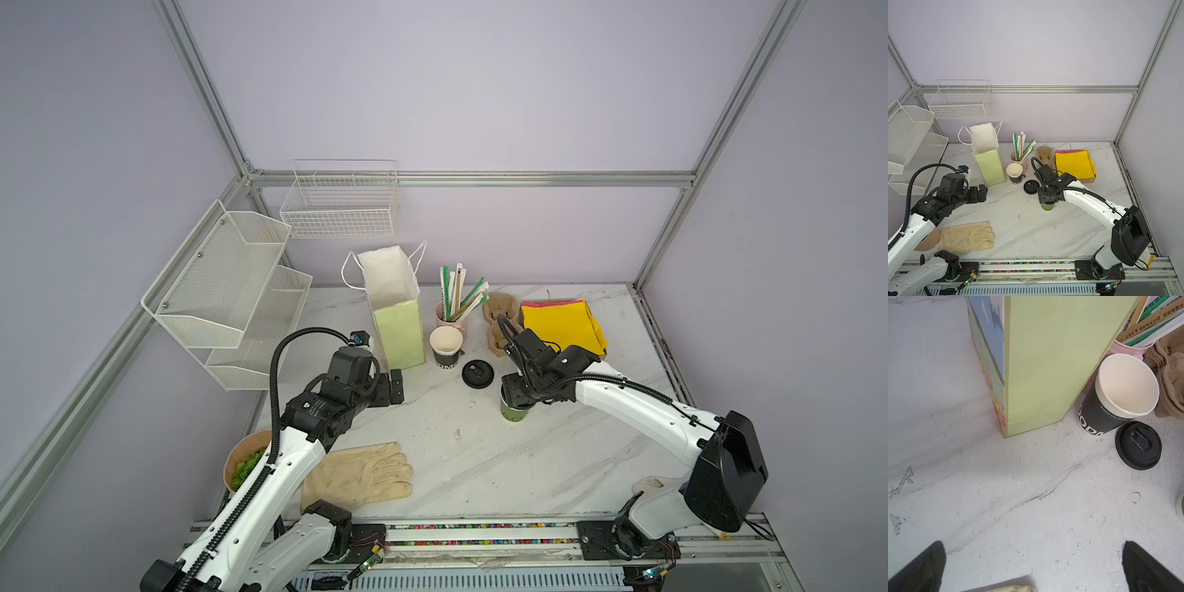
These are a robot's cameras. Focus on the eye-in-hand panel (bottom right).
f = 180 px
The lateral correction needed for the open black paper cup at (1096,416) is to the right.
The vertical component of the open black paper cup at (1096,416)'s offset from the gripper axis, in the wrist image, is 0.012 m up.
